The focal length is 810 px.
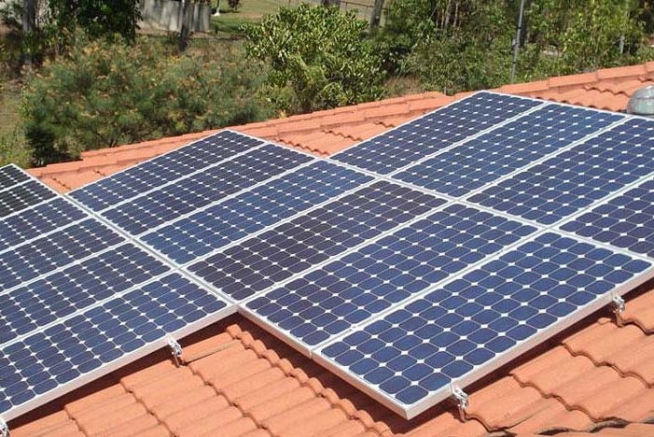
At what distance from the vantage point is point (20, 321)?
767 cm

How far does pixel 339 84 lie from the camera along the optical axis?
26609 millimetres

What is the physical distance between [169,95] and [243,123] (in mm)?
2115

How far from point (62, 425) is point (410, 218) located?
3737 mm

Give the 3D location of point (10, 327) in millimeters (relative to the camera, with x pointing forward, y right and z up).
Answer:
(7586, -2964, -1019)

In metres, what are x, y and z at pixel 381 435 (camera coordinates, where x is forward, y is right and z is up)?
(5.98, 0.40, -1.60)

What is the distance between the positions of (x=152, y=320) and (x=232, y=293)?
764 mm

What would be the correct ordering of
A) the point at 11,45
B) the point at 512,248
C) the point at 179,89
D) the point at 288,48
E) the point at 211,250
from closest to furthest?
the point at 512,248 → the point at 211,250 → the point at 179,89 → the point at 288,48 → the point at 11,45

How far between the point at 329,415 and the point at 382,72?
24.8 metres

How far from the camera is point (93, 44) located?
23.5m

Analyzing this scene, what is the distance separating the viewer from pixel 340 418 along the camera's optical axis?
20.8 feet

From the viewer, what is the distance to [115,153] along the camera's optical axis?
13.5 m

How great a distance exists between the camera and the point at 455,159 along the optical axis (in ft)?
30.8

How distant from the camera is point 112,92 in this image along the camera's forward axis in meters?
21.4

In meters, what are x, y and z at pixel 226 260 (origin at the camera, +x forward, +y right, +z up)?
(8.08, -1.01, -0.41)

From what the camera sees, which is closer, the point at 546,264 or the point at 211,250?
the point at 546,264

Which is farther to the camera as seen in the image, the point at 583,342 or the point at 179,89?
the point at 179,89

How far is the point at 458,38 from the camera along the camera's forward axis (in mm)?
33719

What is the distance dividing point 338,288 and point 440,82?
24235 mm

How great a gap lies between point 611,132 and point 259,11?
67.9 metres

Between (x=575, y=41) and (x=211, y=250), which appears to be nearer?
(x=211, y=250)

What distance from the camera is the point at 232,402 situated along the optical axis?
22.3 feet

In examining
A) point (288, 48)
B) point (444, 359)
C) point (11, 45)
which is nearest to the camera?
point (444, 359)
